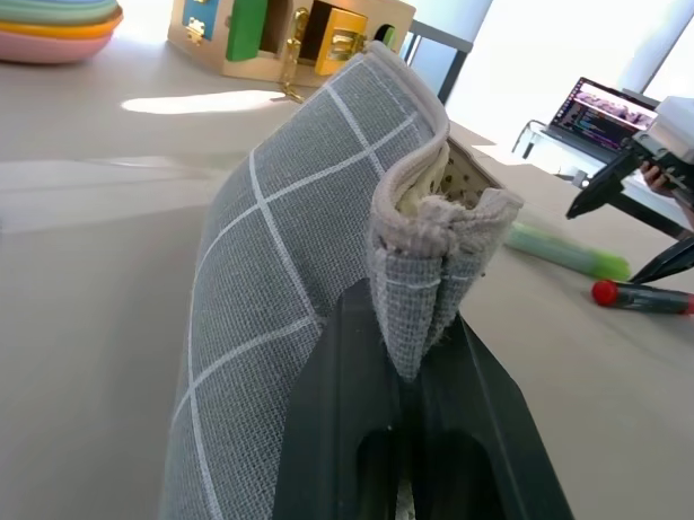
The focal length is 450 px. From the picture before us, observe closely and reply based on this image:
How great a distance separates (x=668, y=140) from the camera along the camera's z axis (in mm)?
332

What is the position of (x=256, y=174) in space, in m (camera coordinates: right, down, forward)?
(-0.025, -0.024, 0.127)

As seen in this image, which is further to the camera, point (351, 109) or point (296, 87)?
point (296, 87)

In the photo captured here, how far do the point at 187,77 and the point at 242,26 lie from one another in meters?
0.08

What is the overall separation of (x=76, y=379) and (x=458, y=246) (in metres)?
0.12

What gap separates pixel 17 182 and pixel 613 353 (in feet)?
1.09

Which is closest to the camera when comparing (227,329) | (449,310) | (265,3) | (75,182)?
(449,310)

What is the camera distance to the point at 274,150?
131 millimetres

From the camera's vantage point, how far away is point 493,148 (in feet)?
2.06

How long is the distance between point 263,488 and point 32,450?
0.07 metres

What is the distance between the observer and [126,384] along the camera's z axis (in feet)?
0.44

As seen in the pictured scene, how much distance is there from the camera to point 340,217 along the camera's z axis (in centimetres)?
11.2

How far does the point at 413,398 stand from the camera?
0.201 ft

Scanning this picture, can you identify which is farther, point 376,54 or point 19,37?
point 19,37

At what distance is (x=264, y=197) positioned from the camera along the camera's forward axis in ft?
0.39

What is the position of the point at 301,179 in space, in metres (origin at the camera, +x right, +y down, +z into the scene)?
(-0.012, -0.022, 0.121)

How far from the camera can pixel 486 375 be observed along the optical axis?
6.1 centimetres

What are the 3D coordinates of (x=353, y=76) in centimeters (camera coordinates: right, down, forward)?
(0.2, -5.6, 13.6)

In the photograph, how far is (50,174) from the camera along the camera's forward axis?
0.22m

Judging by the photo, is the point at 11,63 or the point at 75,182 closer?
the point at 75,182

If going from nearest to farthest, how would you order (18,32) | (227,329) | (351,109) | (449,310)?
(449,310)
(227,329)
(351,109)
(18,32)

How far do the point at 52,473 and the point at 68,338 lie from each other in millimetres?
49

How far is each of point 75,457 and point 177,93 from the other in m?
0.34
